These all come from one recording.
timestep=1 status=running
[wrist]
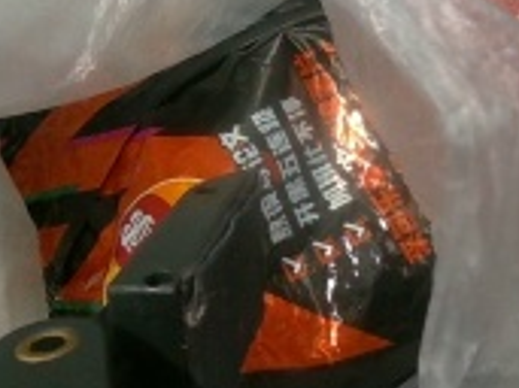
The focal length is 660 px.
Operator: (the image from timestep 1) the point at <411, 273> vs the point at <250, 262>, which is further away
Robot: the point at <411, 273>
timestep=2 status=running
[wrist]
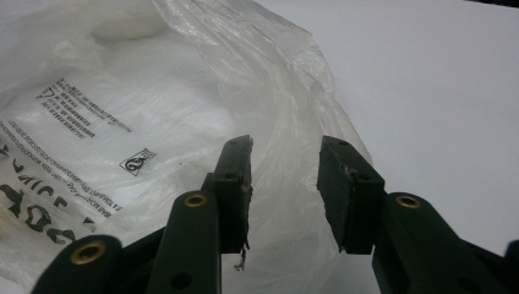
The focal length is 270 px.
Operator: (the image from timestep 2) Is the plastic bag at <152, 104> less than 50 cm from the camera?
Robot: yes
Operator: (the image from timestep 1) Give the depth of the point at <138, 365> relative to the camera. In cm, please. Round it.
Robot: 8 cm
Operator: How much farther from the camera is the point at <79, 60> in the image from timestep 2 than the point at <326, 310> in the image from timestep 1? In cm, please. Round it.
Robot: 11 cm
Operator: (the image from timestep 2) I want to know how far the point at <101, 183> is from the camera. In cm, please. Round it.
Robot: 17 cm
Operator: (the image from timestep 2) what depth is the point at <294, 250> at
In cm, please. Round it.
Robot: 14 cm
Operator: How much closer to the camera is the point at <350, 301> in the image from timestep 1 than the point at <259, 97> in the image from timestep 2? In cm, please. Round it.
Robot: 7 cm
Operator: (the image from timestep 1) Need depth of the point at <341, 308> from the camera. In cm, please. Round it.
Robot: 14 cm
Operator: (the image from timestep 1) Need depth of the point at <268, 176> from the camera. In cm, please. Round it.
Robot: 15 cm
